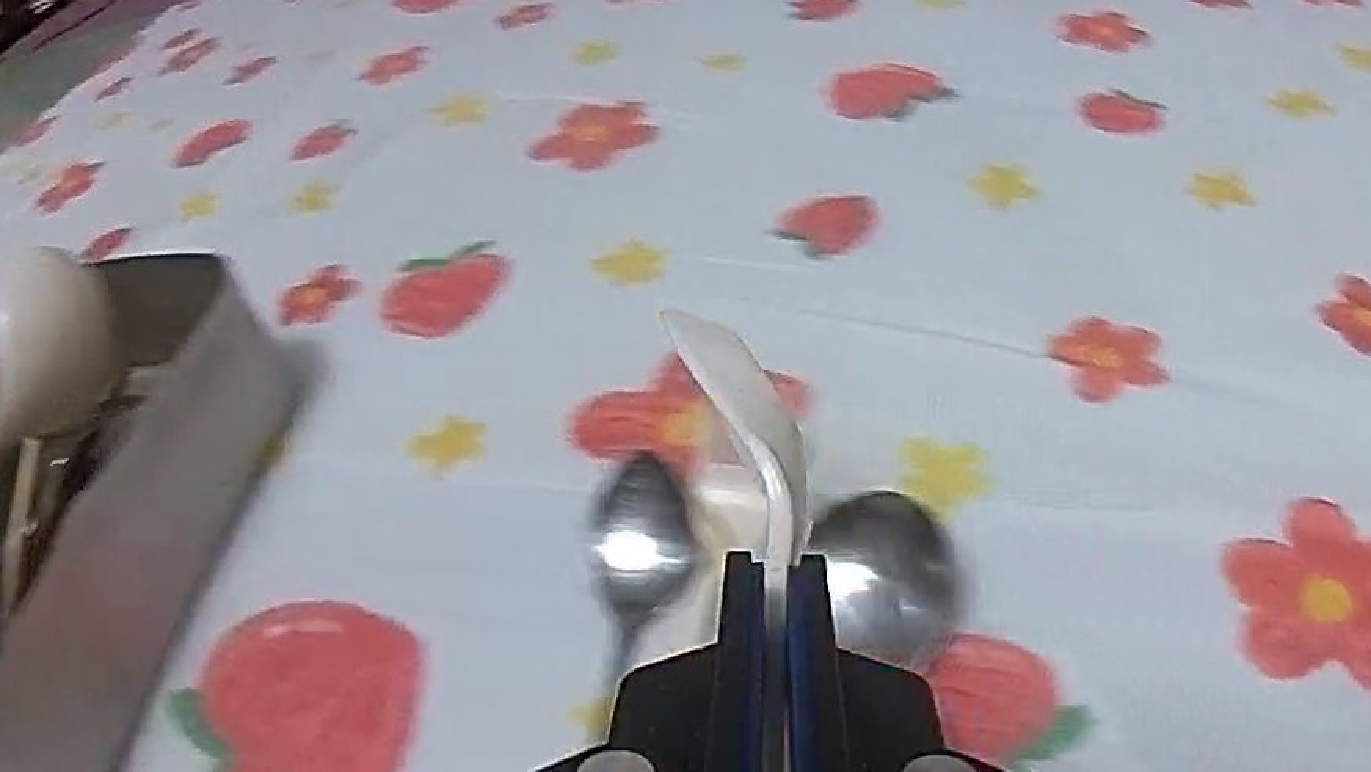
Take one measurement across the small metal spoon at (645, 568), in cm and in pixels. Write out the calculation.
Physical size: about 2.7 cm
Edge pixels: (594, 577), (699, 560)
Size in the image = sqrt((699 - 594)^2 + (577 - 560)^2) = 106 px
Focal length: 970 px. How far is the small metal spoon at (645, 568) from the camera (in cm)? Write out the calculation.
Distance = focal length * physical size / size in the image = 970 * 2.7 / 106 = 24.7 cm
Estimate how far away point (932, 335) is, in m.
0.292
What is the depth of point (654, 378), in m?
0.294
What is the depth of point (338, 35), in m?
0.569
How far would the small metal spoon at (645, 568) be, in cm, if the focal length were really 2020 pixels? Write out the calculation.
Distance = focal length * physical size / size in the image = 2020 * 2.7 / 106 = 51.5 cm
